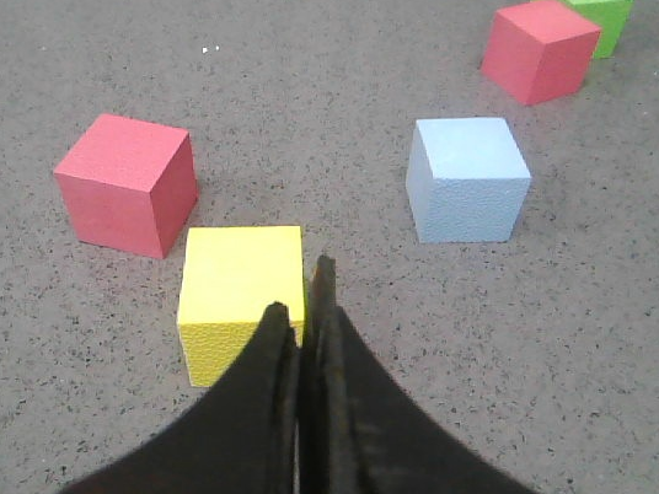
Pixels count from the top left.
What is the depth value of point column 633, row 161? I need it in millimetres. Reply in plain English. The estimated depth of point column 633, row 161 from the camera is 467 millimetres.
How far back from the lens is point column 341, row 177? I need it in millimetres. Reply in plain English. Point column 341, row 177 sits 443 millimetres from the camera.
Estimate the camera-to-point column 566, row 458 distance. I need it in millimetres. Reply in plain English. Seen from the camera, point column 566, row 458 lies at a depth of 309 millimetres.
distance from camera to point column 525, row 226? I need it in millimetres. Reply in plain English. Point column 525, row 226 is at a depth of 415 millimetres.
